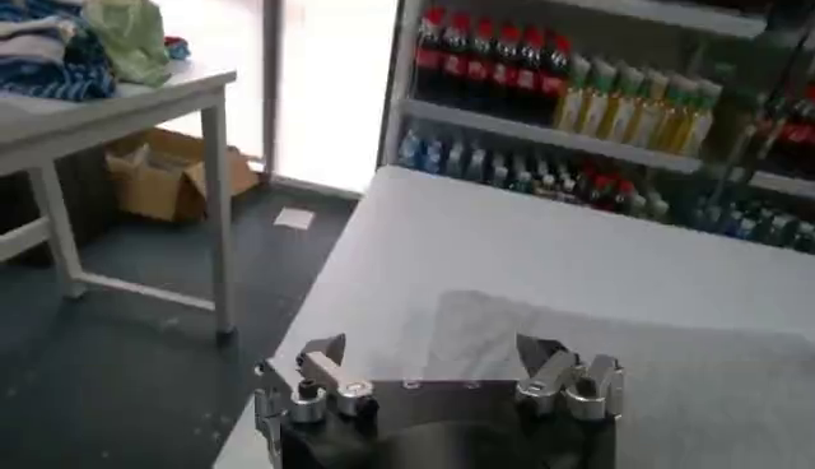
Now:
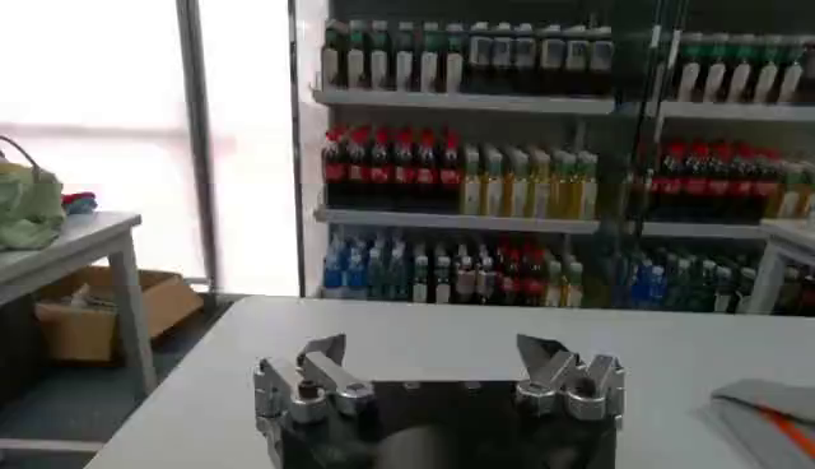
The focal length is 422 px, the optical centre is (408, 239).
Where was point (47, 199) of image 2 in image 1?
[153, 33]
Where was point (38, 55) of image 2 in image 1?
out of view
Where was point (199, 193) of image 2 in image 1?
[266, 65]
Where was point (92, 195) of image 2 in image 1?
[185, 42]
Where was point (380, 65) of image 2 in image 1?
out of view
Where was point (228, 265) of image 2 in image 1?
[284, 148]
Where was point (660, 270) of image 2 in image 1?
[749, 224]
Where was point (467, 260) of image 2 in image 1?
[550, 179]
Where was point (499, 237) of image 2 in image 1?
[586, 160]
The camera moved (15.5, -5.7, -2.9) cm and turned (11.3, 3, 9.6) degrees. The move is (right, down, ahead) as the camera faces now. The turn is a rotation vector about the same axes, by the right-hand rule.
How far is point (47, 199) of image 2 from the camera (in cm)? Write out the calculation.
In image 1: (153, 33)
Lens distortion: small
Without the rotation = (153, 33) rotated by (-11.3, -3, -9.6) degrees = (116, 167)
Shift in x = 116 - 47 = 69 px
Pixels from centre = 116 - 408 = -292 px
Depth = (focal length * move right - pixels from centre * move ahead) / shift = (422 * 15.5 - (-292) * (-2.9)) / 69 = (6541 - 846.8) / 69 = 5694.2 / 69 = 82.5 cm
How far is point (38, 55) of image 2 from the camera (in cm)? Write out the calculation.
In image 1: out of view, so can't triangulate
Depth by eye ≈ 183.4 cm
